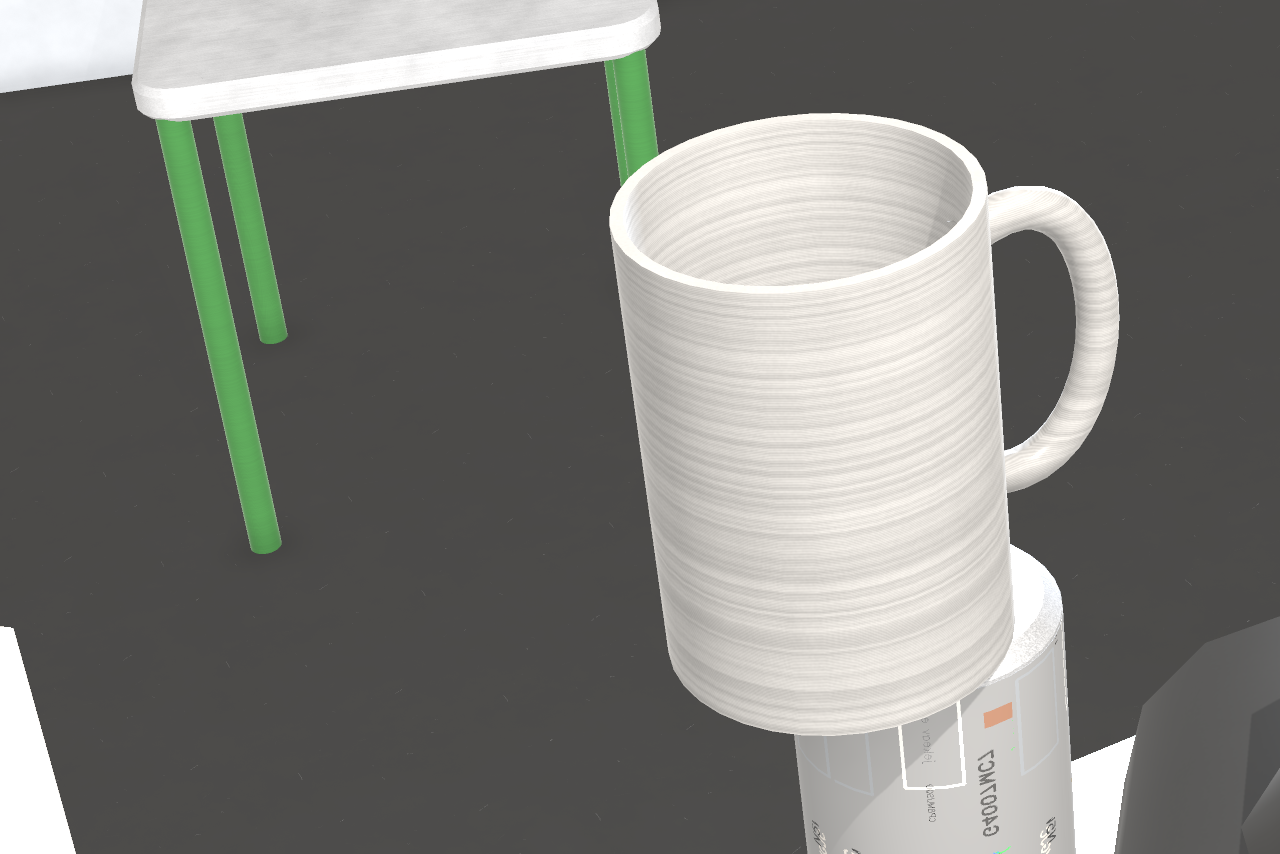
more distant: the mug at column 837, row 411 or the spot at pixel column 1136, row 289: The spot at pixel column 1136, row 289.
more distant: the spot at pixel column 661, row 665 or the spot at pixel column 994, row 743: The spot at pixel column 661, row 665.
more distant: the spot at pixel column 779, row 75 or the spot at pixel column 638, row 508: The spot at pixel column 779, row 75.
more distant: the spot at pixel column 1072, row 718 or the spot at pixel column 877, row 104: The spot at pixel column 877, row 104.
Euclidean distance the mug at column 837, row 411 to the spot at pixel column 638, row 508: 2.08 m.
